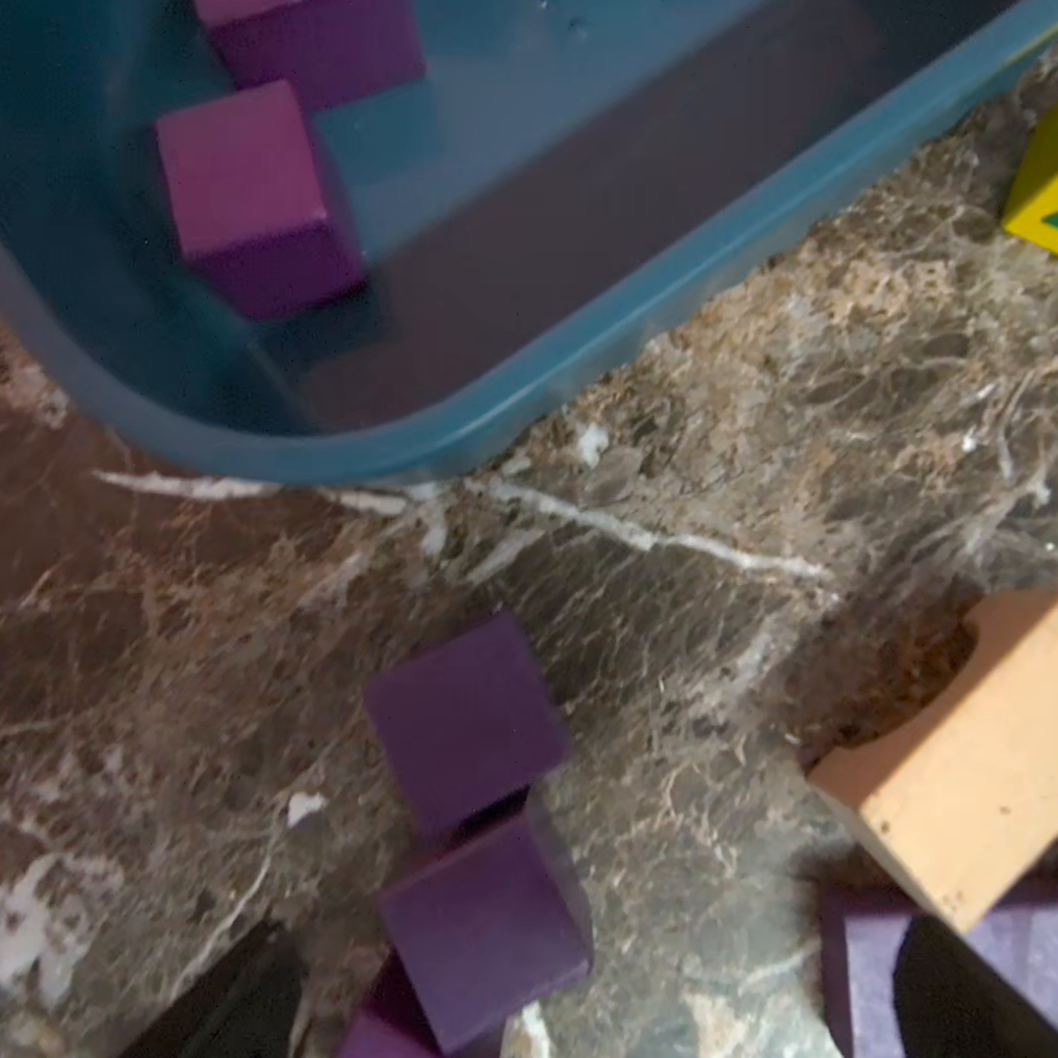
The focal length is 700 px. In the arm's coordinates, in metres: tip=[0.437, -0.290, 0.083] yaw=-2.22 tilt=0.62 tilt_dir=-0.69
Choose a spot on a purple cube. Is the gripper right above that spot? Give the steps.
Purple cube: pixel (461, 712)
Going straight down, the gripper lands at: (587, 842)
Error right in the picture ≈ -0.023 m
Error up in the picture ≈ 0.029 m
Picture right, in the arm's axes = (cos(yaw), sin(yaw)) = (cos(-2.22), sin(-2.22)) = (-0.605, -0.797)
Picture up, in the arm's axes = (-sin(yaw), cos(yaw)) = (0.797, -0.605)
Move = error right · picture right + error up · picture up = -0.023 · (-0.605, -0.797) + 0.029 · (0.797, -0.605) = (0.037, 0.001) m
New position = tip + move = (0.437, -0.290) + (0.037, 0.001) = (0.474, -0.289) m
Distance to move = √(0.037² + 0.001²) = 0.037 m
Lined up (within 0.02 m)? 0.037 ≥ 0.02, so no
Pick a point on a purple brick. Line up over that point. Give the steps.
Purple brick: pixel (309, 18)
Going straight down, the gripper lands at: (587, 842)
Error right in the picture ≈ -0.057 m
Error up in the picture ≈ 0.161 m
Picture right, in the arm's axes = (cos(yaw), sin(yaw)) = (cos(-2.22), sin(-2.22)) = (-0.605, -0.797)
Picture up, in the arm's axes = (-sin(yaw), cos(yaw)) = (0.797, -0.605)
Move = error right · picture right + error up · picture up = -0.057 · (-0.605, -0.797) + 0.161 · (0.797, -0.605) = (0.163, -0.052) m
New position = tip + move = (0.437, -0.290) + (0.163, -0.052) = (0.600, -0.342) m
Distance to move = √(0.163² + (-0.052)²) = 0.171 m
Already lined up (within 0.02 m)? 0.171 ≥ 0.02, so no
